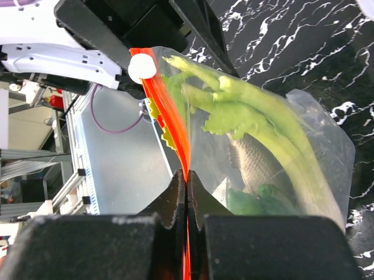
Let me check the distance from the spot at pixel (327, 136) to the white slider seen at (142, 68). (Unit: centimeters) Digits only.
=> 31.3
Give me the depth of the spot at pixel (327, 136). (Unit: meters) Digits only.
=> 0.338
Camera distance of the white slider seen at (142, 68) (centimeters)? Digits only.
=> 13.0
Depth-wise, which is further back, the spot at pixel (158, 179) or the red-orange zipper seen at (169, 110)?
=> spot at pixel (158, 179)
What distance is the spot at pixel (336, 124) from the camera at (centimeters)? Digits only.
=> 33.7
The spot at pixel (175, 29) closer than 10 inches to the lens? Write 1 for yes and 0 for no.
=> 1
